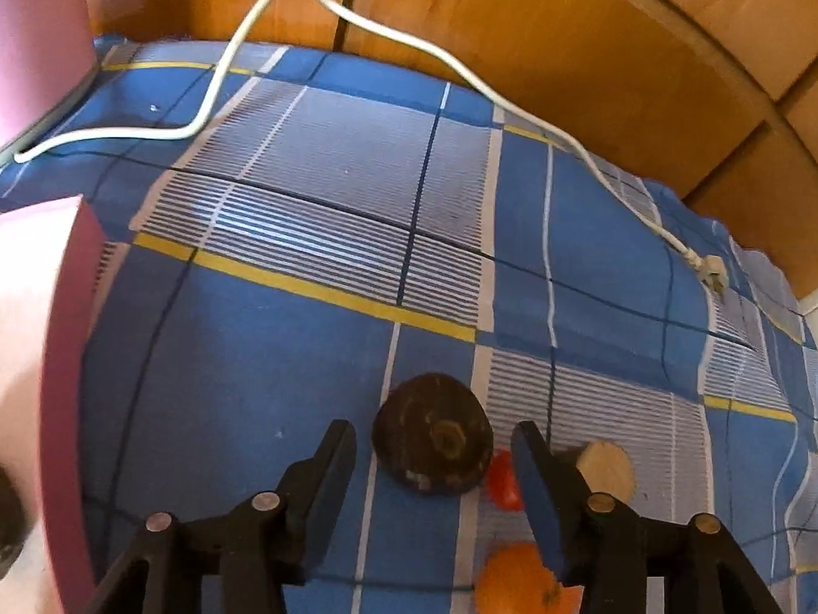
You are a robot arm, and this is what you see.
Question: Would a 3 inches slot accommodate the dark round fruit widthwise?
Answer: yes

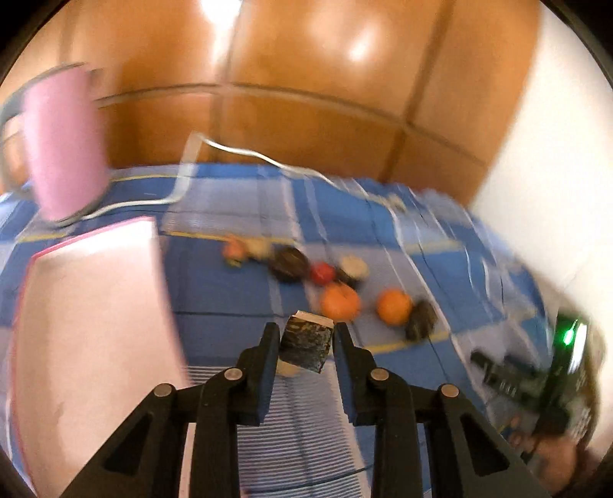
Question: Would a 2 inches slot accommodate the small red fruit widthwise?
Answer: yes

